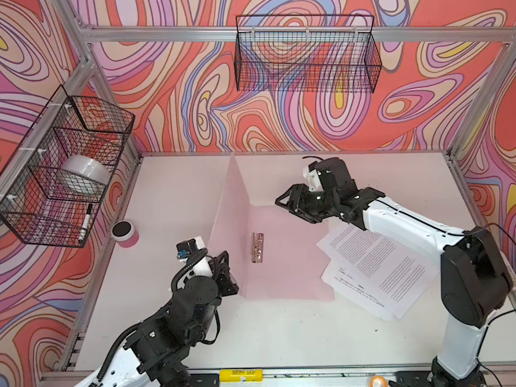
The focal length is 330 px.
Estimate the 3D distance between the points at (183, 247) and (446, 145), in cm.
106.7
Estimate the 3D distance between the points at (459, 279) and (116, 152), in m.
0.77
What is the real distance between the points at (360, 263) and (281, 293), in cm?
24.7
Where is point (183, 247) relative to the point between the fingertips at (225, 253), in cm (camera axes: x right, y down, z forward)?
-6.1, -3.8, -12.5
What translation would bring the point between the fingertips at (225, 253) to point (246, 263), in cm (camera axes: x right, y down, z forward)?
2.8, 6.7, 18.8
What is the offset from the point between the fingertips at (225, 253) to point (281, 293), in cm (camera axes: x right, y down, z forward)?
12.8, 13.2, 12.3
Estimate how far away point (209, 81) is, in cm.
106.2
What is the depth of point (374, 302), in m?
0.88
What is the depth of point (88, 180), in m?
0.72
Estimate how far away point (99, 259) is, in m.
1.01
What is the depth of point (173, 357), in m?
0.55
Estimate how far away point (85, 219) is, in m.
0.74
